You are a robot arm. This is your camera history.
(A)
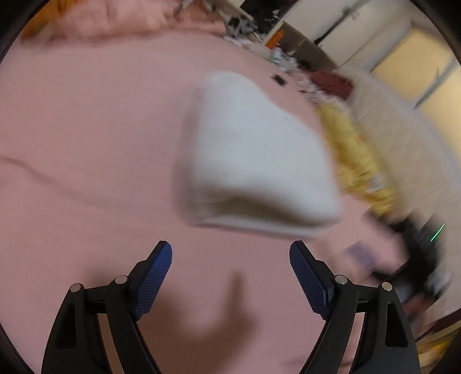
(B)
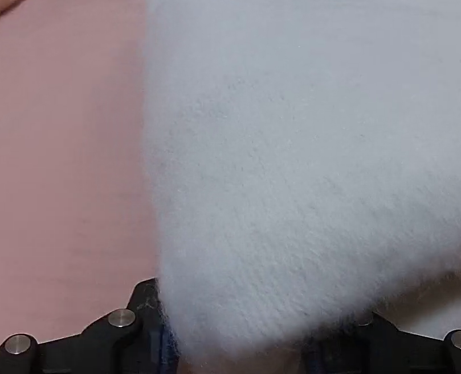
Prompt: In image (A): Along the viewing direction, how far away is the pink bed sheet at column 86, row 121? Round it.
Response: 6 inches

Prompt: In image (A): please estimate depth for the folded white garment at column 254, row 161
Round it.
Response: 6 inches

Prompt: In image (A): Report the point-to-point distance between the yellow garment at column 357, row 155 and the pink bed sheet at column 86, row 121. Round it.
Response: 27 inches

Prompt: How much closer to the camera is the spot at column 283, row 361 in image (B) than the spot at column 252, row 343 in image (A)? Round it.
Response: 2 inches

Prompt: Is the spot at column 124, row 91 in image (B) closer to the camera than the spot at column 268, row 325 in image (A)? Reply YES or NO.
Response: NO

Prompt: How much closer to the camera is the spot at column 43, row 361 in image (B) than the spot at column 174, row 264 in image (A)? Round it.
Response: 3 inches

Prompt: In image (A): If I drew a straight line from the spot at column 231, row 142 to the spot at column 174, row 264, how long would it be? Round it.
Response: 5 inches

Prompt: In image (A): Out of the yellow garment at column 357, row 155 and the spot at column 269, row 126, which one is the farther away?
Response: the yellow garment at column 357, row 155

